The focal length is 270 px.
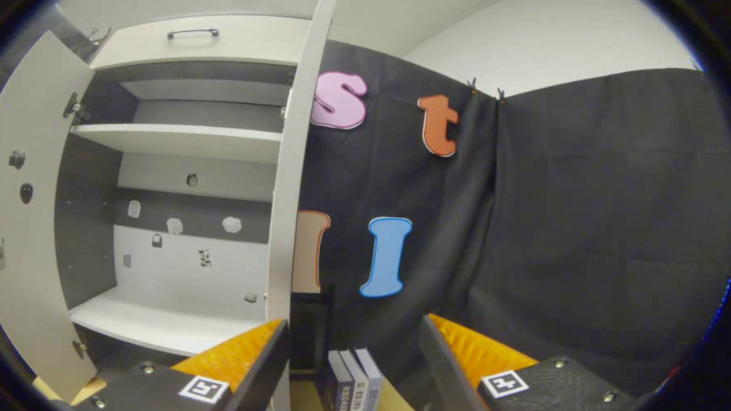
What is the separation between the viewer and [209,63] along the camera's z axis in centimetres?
36.4

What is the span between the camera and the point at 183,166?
0.581m

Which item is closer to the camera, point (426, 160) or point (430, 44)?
point (426, 160)

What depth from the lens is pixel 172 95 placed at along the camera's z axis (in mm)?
494

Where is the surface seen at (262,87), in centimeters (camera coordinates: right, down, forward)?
(-22.7, -30.5, 50.2)

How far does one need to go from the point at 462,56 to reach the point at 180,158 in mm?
1545

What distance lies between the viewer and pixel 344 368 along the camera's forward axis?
51.3cm

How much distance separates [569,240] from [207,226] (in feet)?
3.284

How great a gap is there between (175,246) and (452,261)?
33.16 inches

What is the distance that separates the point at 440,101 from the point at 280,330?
960 mm

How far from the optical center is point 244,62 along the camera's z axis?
381 millimetres

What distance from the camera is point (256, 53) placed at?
0.373m

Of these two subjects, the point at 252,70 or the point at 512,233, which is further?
the point at 512,233

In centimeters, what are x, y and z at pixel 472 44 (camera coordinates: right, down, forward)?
(65.6, -108.9, 119.3)

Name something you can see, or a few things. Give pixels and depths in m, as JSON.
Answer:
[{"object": "cabinet shelves", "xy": [178, 141], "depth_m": 0.413}]

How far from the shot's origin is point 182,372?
0.062 m

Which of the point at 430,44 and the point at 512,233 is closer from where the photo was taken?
the point at 512,233

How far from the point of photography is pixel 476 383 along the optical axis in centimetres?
7.2
